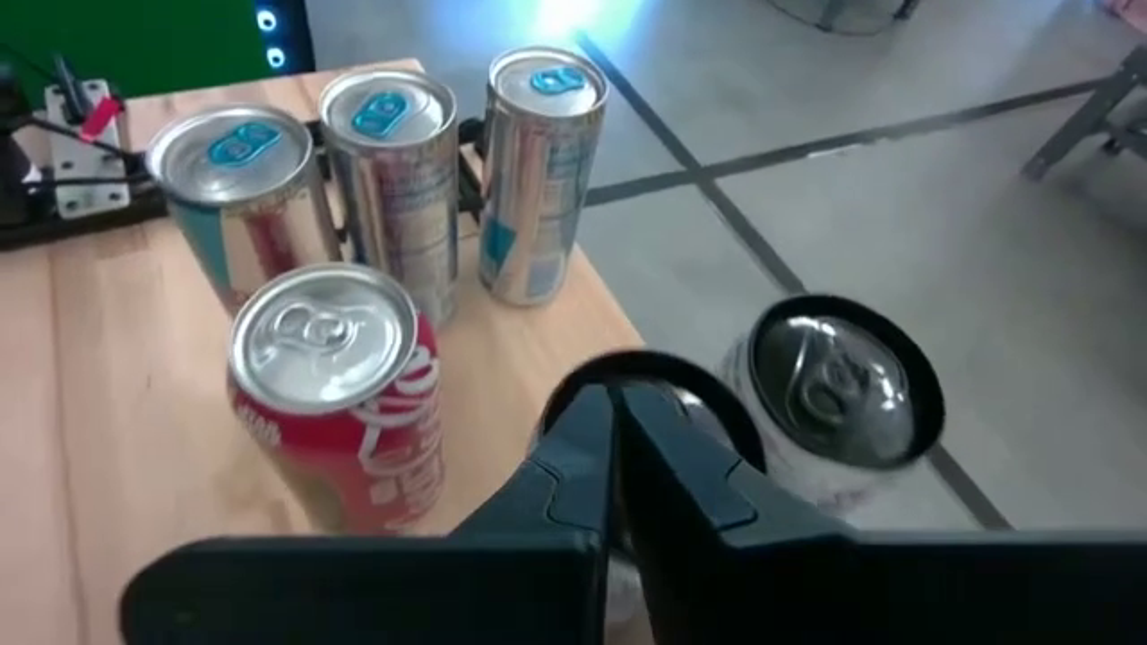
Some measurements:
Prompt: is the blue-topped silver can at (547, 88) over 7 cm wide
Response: No.

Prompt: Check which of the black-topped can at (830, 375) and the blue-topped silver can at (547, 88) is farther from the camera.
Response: The blue-topped silver can sits farther back.

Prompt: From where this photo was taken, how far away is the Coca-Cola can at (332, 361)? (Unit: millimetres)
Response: The camera is 173 mm from the Coca-Cola can at (332, 361).

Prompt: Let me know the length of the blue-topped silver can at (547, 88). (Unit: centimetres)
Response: I'd say 13.6 cm.

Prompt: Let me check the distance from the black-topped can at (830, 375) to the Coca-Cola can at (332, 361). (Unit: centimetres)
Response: They're about 14.1 cm apart.

